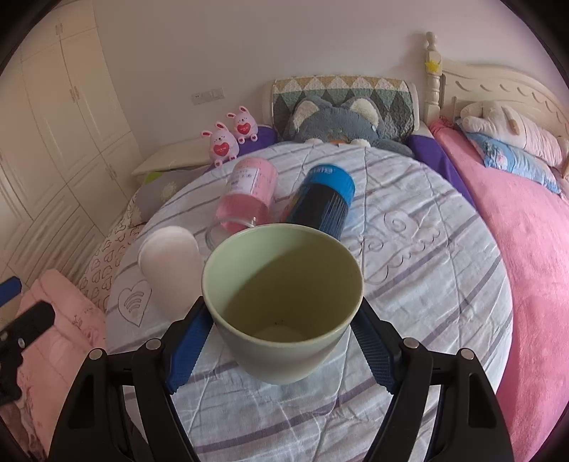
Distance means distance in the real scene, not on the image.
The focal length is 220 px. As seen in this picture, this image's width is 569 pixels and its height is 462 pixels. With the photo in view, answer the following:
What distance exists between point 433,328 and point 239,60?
1.396 metres

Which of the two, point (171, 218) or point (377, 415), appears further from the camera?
point (171, 218)

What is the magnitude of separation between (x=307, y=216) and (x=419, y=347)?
14.5 centimetres

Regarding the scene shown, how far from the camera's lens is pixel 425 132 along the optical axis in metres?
0.724

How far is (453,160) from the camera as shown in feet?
1.923

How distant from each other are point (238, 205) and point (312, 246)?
0.129 metres

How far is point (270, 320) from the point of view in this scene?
0.521 ft

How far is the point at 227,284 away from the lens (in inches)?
4.73

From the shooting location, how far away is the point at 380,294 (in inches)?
7.36

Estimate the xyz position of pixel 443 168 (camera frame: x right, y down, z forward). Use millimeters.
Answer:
(518, -239, 527)

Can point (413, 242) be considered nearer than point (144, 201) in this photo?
Yes

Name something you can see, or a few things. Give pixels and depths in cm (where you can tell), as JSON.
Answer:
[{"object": "striped quilt", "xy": [426, 270], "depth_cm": 18.9}, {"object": "pale green cup", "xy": [281, 341]}]

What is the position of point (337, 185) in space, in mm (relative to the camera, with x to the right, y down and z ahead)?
(60, -62, 221)

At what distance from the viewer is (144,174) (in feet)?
4.183

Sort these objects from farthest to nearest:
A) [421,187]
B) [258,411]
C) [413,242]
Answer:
1. [421,187]
2. [413,242]
3. [258,411]

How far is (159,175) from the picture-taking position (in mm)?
1115

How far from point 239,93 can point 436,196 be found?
4.134 ft

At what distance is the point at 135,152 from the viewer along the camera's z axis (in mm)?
1567
